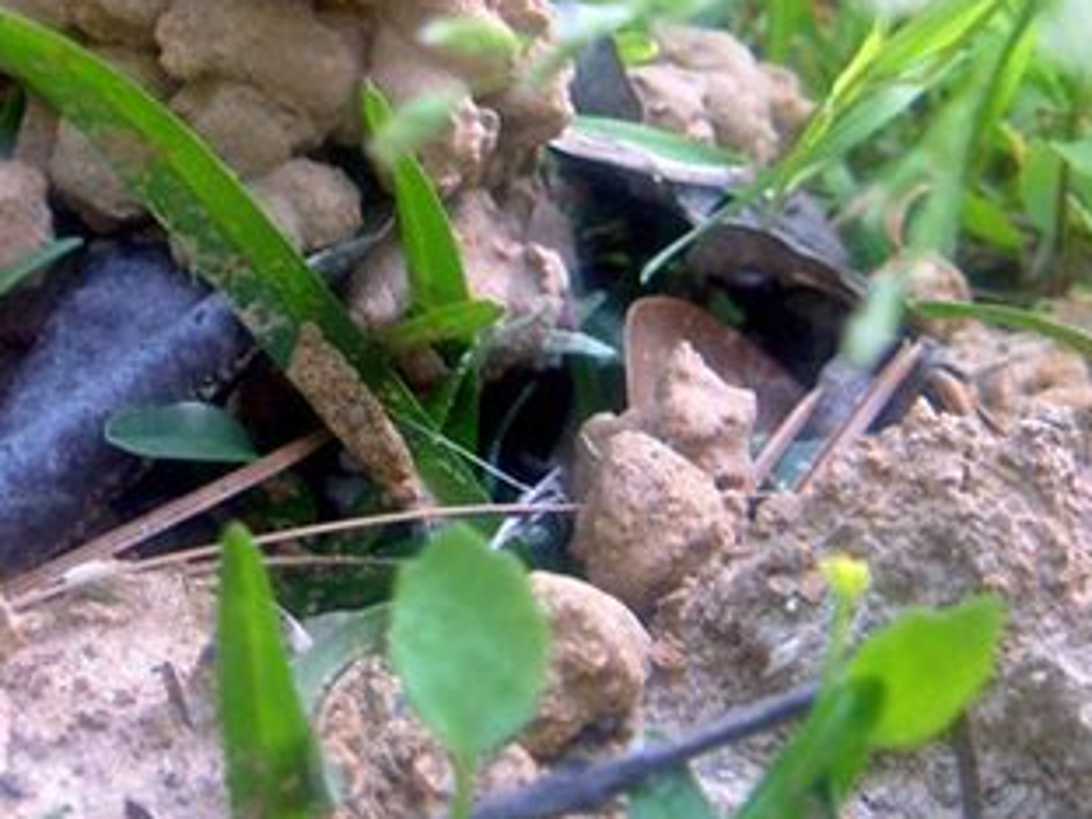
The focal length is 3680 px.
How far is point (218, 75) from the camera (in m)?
0.558
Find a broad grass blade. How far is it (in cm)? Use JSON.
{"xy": [201, 215], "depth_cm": 54.3}
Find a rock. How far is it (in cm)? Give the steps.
Pixel: (586, 663)
Endpoints: (579, 736), (589, 589)
Apparent size = sqrt((589 - 579)**2 + (736 - 589)**2) = 147 px
Actual size ~ 2.0 cm
Depth = focal length * actual size / apparent size = 3680 * 2.0 / 147 = 50.1 cm
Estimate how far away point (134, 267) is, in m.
0.562
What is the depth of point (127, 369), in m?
0.548
